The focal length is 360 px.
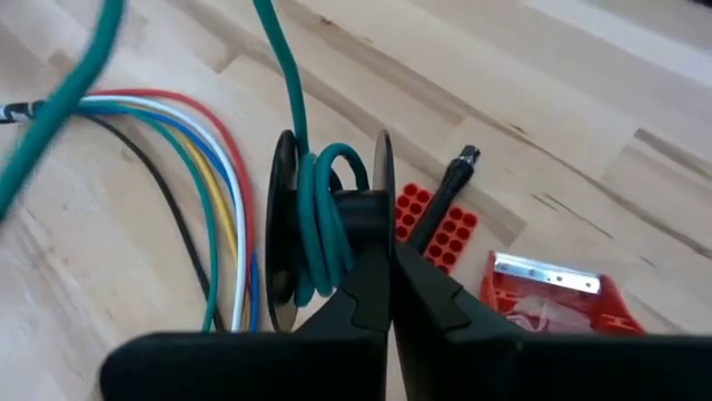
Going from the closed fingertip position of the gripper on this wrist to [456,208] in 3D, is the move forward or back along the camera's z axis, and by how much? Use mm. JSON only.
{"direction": "forward", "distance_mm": 91}

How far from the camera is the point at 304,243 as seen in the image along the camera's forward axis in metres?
0.111

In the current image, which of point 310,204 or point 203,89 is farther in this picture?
point 203,89

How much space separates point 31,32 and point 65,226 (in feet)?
0.708

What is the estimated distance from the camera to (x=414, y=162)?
0.750ft

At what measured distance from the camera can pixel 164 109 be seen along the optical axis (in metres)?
0.276

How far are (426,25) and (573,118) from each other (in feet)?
0.393

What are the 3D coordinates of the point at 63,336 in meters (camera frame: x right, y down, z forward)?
(-0.190, 0.091, 0.234)

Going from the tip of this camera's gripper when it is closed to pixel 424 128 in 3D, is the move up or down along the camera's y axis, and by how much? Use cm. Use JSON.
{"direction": "up", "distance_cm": 6.3}

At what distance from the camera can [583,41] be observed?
23.4cm

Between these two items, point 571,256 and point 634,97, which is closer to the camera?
point 571,256

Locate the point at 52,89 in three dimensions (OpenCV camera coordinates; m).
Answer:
(-0.263, -0.094, 0.311)

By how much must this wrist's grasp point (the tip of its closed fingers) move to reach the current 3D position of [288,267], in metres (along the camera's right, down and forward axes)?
(-0.032, 0.004, 0.005)

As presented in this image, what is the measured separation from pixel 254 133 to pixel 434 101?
12.8 cm

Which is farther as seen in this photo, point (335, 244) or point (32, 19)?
point (32, 19)

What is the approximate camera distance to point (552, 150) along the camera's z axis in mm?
215

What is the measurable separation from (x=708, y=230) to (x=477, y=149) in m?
0.123

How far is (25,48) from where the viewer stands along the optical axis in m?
0.335

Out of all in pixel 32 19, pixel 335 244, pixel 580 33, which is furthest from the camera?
pixel 32 19

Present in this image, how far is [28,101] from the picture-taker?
289 millimetres

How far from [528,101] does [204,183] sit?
22.2 cm

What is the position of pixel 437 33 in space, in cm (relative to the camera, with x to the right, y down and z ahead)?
(5.9, -11.7, 25.7)

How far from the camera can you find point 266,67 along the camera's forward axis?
276 millimetres

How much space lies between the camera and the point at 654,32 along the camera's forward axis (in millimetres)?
226

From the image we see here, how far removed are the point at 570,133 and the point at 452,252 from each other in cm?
10.6

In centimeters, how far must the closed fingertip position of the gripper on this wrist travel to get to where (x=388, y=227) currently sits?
0.9

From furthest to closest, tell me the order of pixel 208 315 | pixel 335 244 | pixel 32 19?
pixel 32 19 > pixel 208 315 > pixel 335 244
